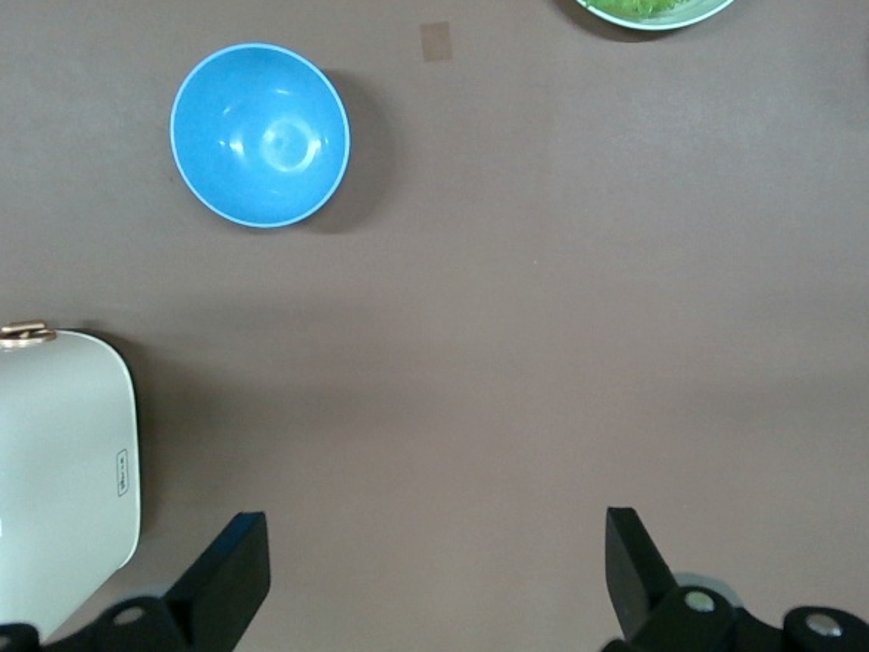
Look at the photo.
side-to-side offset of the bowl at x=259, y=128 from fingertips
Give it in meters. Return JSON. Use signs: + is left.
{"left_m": 0.168}

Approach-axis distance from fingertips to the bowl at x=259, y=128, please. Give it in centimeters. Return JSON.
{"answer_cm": 32.0}

